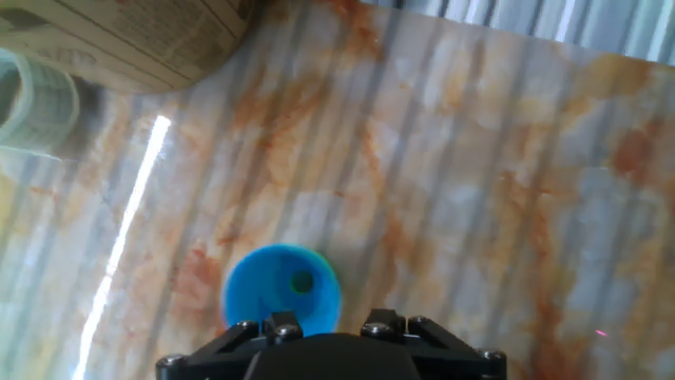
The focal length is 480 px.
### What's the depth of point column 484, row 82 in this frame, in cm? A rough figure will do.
41 cm

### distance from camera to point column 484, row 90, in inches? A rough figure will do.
16 in

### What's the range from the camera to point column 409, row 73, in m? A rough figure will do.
0.42 m

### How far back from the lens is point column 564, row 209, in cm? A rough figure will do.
40 cm

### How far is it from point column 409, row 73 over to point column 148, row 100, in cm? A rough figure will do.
23 cm

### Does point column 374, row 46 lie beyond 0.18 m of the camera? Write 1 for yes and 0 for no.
1

